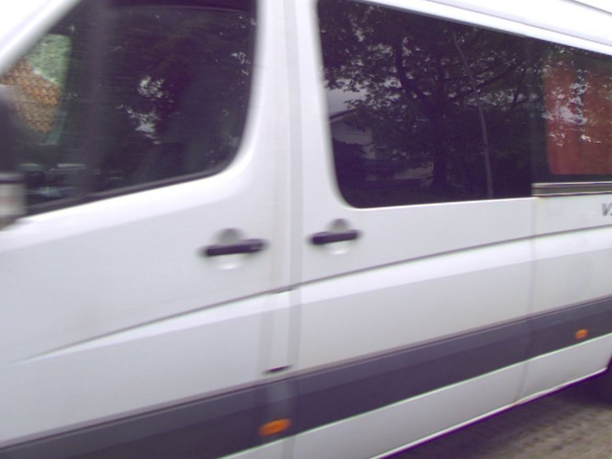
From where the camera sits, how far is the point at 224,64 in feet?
7.14

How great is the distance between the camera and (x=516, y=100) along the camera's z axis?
3.28 m

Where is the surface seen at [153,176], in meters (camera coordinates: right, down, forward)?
(-0.47, -0.16, 2.05)

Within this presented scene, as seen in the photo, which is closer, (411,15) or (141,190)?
(141,190)

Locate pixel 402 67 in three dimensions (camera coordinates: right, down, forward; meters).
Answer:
(0.40, -0.64, 2.76)

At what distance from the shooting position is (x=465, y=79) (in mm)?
3021

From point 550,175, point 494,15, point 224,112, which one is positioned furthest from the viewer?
point 550,175

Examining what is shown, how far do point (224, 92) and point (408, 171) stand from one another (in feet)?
2.83

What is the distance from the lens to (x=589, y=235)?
146 inches

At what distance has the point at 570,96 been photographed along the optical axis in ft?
12.5

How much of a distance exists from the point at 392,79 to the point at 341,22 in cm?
45

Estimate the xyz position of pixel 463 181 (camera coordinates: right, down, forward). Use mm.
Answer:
(679, -199, 2928)

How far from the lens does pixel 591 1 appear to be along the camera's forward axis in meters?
3.81

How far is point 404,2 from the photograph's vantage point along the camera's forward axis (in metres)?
2.69

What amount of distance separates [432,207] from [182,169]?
1166 mm

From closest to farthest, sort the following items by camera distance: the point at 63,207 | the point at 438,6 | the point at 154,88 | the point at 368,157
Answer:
the point at 63,207 → the point at 154,88 → the point at 368,157 → the point at 438,6

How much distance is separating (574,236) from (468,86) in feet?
3.82

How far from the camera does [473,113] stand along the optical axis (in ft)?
9.83

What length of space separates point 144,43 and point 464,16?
62.8 inches

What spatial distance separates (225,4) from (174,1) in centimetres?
16

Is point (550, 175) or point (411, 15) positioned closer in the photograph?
point (411, 15)

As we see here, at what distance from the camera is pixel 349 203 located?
100 inches

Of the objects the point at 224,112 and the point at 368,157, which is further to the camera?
the point at 368,157
